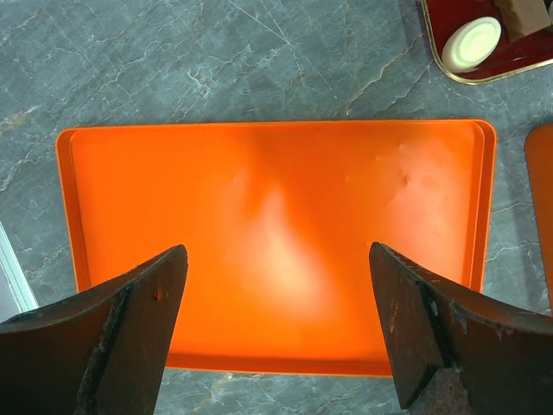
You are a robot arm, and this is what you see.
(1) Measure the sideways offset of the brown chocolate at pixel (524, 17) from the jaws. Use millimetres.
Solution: right 153
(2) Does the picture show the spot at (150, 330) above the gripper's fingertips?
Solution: no
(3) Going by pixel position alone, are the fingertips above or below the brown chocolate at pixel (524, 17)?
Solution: below
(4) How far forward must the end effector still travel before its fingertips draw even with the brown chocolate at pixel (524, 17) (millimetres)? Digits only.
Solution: 143
